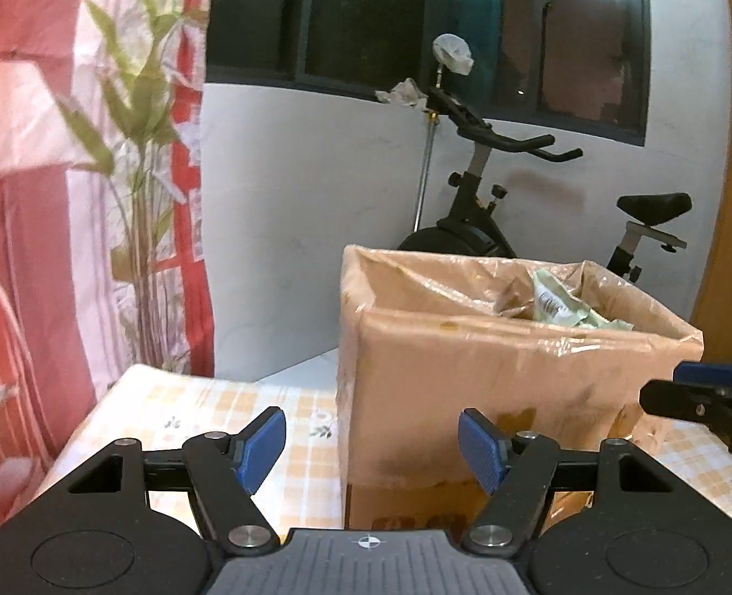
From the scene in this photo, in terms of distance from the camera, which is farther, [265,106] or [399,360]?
[265,106]

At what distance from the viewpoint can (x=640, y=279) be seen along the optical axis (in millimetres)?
1187

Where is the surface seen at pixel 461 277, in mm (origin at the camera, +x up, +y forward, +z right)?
(22, 424, 100)

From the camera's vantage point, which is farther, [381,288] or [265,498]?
[381,288]

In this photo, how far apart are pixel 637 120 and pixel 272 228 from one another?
52.49 inches

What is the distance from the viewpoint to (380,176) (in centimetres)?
154.1

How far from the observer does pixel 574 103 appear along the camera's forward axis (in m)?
1.325

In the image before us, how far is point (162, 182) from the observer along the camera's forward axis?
605 millimetres

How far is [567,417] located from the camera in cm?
25.8

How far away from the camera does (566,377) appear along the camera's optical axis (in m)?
0.244

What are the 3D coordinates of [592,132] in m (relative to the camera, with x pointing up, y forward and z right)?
(0.621, 1.266, 0.835)

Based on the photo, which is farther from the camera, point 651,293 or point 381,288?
point 651,293

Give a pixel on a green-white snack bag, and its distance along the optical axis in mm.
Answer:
[559,303], 362 mm

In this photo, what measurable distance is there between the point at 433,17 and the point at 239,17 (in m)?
0.959

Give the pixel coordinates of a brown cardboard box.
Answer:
[488, 379]

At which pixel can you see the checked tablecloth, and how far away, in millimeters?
[203, 413], 462 millimeters

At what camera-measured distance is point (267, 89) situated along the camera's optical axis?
3.556 feet

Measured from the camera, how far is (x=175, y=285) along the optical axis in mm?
693

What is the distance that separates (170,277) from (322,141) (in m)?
0.818

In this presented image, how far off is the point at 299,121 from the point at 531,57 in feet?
3.399
